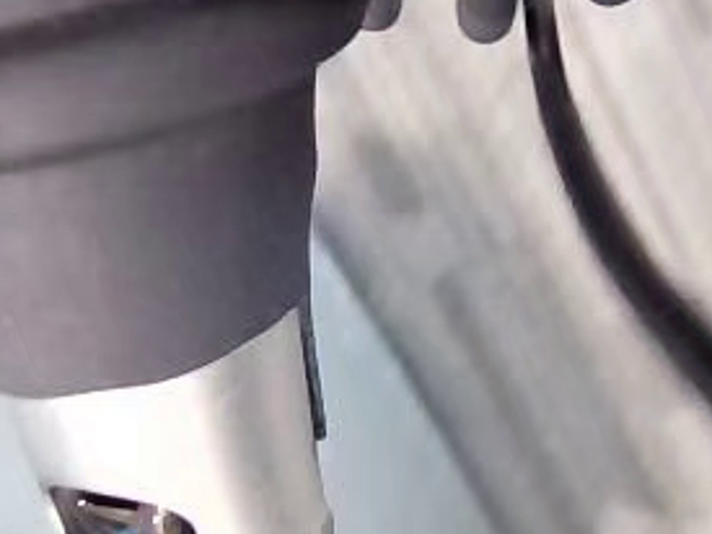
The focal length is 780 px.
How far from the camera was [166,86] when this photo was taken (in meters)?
0.051

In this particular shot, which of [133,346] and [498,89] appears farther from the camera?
[498,89]

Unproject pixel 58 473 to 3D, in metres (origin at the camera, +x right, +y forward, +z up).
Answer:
(-0.026, 0.072, -0.018)

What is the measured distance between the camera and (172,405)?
0.066m

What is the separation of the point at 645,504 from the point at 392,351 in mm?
199

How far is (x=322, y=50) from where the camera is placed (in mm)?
60

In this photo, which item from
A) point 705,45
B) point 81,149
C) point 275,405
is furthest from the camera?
point 705,45

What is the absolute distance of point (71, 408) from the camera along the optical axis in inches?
2.57

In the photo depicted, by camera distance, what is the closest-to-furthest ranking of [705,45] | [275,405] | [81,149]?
[81,149] < [275,405] < [705,45]

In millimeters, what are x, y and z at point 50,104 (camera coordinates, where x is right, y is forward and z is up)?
(-18, 49, 10)

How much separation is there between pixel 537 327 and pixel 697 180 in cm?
13.8

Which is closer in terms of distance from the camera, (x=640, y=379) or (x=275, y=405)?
(x=275, y=405)

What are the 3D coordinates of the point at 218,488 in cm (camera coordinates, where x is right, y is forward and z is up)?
(-1.2, 7.2, -1.9)

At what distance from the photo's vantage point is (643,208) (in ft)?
1.515

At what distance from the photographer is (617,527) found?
1.800 ft

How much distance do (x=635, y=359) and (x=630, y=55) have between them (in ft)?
0.630

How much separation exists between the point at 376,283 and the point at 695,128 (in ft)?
0.743

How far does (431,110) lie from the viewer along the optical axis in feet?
1.582

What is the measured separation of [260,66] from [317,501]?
0.048 m

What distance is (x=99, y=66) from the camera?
49 mm

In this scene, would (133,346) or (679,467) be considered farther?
(679,467)

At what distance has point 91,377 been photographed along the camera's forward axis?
6.3cm
